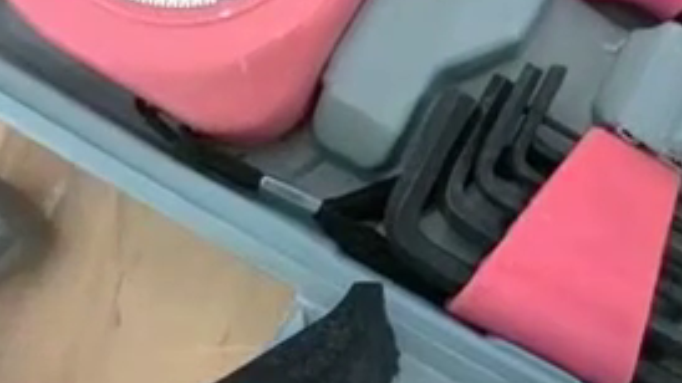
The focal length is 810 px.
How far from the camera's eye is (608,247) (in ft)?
0.35

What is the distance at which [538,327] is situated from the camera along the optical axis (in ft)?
0.35

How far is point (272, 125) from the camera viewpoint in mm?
119

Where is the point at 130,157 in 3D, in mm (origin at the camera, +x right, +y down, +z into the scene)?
(-28, -5, 117)

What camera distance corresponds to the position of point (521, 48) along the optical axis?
0.12 metres

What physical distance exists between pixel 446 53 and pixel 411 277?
3.2 centimetres

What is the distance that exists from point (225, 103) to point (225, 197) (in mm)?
13

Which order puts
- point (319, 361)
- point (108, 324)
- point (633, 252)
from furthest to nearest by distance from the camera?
point (108, 324) > point (633, 252) > point (319, 361)

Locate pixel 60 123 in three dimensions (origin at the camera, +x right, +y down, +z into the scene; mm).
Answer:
(-38, -9, 119)

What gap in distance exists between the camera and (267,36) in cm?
11.0

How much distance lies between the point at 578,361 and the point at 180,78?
0.213 feet

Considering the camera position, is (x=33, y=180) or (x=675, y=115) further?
(x=33, y=180)

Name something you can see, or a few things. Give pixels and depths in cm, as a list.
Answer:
- pink holder (548,230): 10.7 cm

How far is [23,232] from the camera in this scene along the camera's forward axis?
0.437ft

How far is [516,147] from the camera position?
0.370ft

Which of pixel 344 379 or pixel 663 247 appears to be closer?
pixel 344 379

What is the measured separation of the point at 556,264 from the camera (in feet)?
0.35
